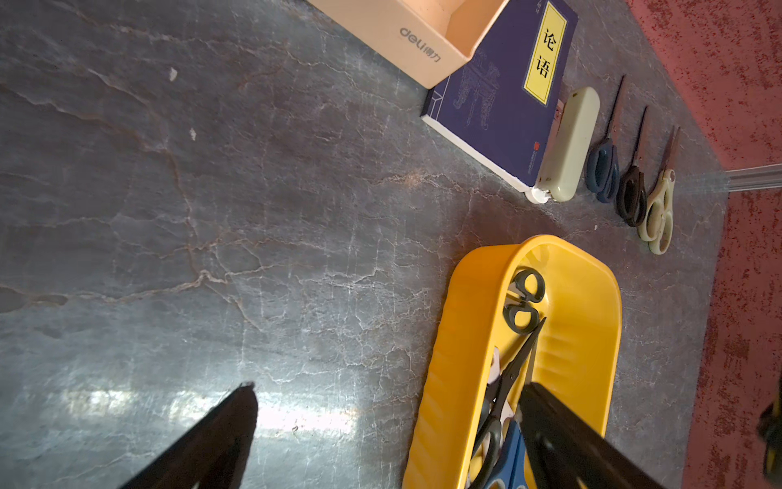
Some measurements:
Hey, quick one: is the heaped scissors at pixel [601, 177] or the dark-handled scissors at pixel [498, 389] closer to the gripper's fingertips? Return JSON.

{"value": "dark-handled scissors"}

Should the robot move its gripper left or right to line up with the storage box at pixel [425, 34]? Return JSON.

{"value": "right"}

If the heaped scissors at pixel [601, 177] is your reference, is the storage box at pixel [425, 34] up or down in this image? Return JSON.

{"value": "up"}

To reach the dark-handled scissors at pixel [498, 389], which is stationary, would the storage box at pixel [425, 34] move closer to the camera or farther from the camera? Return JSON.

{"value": "farther"}

